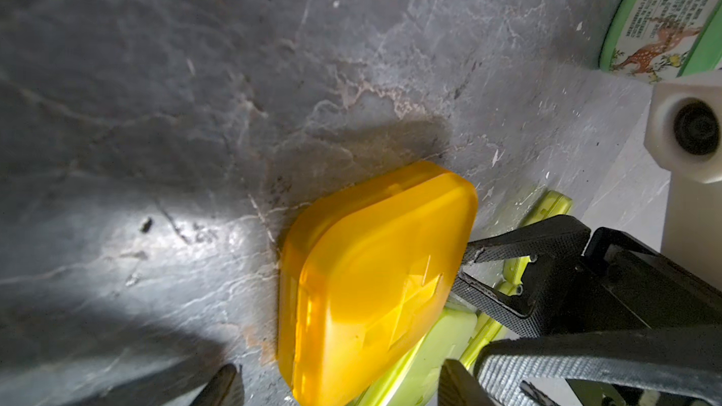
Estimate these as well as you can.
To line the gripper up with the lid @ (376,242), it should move 0.9 centimetres right and 3.9 centimetres up.
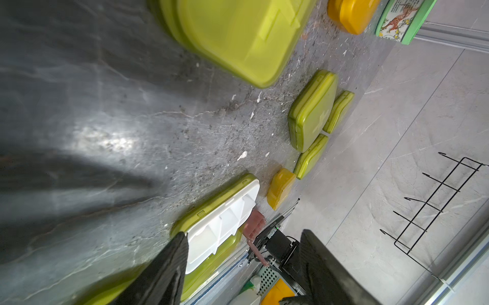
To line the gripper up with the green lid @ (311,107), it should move 6.8 centimetres right and 4.3 centimetres up.
